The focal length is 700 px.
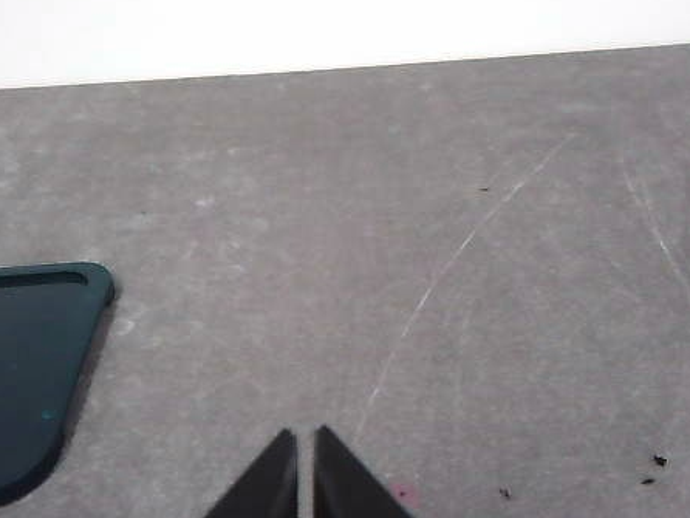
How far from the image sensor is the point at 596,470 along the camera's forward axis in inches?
10.36

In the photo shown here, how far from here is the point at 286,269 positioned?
0.38m

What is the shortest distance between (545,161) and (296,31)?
0.950ft

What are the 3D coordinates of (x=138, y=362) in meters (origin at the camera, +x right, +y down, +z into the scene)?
(-0.096, 0.048, 0.318)

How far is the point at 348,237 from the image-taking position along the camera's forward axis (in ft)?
1.36

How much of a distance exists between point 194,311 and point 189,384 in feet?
0.18

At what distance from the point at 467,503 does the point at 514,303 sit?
13.0 cm

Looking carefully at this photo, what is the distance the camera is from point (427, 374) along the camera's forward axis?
30.9 cm

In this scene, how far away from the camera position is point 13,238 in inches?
16.50

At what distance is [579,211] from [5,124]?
465 mm

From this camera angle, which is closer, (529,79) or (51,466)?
(51,466)

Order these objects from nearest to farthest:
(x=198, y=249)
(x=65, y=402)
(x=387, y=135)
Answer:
(x=65, y=402), (x=198, y=249), (x=387, y=135)

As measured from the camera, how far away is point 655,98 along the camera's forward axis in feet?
1.96

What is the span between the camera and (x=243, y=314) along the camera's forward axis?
35.0 cm

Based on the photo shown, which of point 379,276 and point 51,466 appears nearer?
point 51,466

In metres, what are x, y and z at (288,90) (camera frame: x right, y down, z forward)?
(-0.052, -0.154, 0.642)

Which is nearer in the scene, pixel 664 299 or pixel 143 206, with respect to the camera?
pixel 664 299

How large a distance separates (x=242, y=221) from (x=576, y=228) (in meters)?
0.20

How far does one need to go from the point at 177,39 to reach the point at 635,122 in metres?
0.41

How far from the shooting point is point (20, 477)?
254 mm

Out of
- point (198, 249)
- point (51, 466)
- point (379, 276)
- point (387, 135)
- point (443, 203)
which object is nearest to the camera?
point (51, 466)

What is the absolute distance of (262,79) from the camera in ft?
2.20

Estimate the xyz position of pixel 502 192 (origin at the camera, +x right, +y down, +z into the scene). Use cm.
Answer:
(10.1, -4.3, 45.8)
